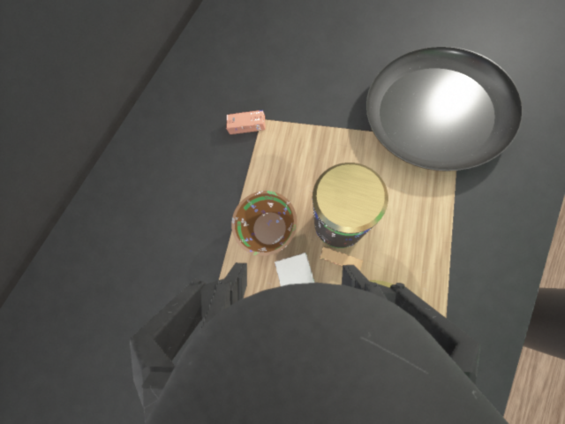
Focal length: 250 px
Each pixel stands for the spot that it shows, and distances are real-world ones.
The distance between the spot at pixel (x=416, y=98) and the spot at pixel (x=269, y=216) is 271 mm.
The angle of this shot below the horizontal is 73°.
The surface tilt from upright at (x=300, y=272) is 90°.
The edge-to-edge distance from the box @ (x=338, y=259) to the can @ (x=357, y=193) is 4 mm.
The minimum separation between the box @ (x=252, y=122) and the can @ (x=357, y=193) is 150 mm.
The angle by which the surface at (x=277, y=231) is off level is 0°.
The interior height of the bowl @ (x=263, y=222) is 38 mm.
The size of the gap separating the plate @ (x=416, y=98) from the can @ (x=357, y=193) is 79 mm.
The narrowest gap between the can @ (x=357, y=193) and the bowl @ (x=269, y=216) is 21 mm.
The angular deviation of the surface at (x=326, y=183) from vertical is 89°.
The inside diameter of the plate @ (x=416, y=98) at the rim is 190 mm.
